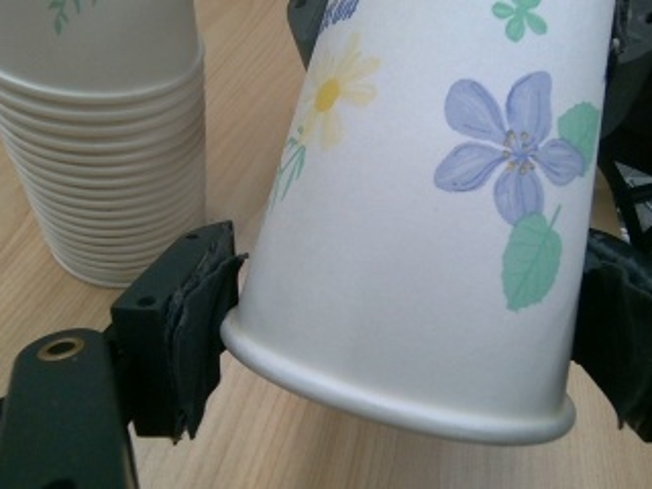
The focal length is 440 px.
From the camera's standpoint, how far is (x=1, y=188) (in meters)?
0.232

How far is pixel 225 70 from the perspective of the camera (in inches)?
13.33

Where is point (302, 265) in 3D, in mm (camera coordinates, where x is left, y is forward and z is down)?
(4, 69, 3)

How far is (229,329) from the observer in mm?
77

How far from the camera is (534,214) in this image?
0.064 m

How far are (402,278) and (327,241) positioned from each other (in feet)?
0.042

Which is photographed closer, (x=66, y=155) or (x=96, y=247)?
(x=66, y=155)

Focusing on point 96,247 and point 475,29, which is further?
point 96,247

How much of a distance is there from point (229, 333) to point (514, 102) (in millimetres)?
58

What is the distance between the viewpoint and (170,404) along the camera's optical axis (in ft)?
0.234

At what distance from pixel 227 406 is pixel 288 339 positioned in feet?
0.432

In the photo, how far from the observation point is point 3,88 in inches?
5.39

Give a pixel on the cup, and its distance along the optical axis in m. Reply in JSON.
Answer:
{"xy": [424, 204], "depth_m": 0.063}

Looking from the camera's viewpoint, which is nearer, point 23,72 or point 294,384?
point 294,384

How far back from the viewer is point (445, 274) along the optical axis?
6.2 cm

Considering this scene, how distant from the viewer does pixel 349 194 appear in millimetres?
66

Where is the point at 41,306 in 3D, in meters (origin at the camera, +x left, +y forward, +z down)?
(0.123, 0.196, 0.027)

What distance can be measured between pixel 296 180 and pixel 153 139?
0.103 metres
